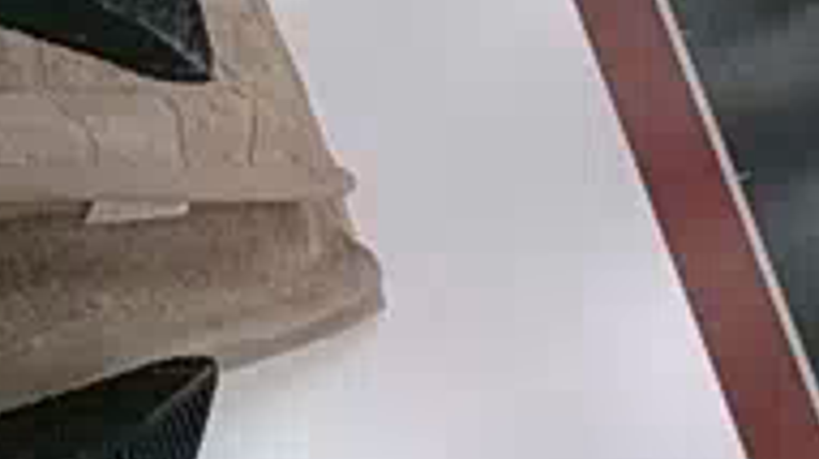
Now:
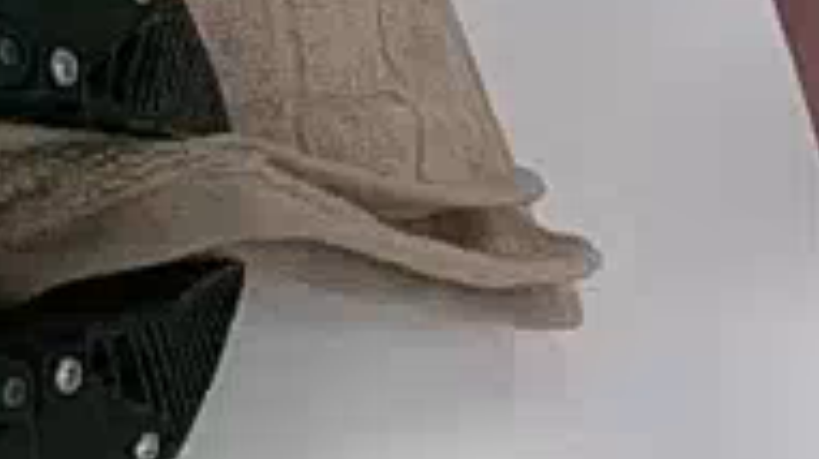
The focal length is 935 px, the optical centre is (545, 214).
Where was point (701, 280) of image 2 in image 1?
[514, 247]
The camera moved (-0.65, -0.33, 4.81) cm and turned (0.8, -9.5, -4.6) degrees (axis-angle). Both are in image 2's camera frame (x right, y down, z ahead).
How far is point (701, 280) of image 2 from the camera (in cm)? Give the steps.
Match in image 1: (514, 247)
Lens distortion: small
Corrected for the turn = (514, 247) rotated by (-0.8, 9.5, 4.6) degrees = (667, 264)
Parallax in x = 667 − 701 = -34 px
Pixels from centre = 667 − 545 = 122 px
Depth = (focal length × move right − pixels from centre × move ahead) ÷ parallax = (935 × (-0.65) − 122 × 4.81) ÷ (-34) = (-607.75 − 586.82) ÷ (-34) = -1194.57 ÷ (-34) = 35.1 cm
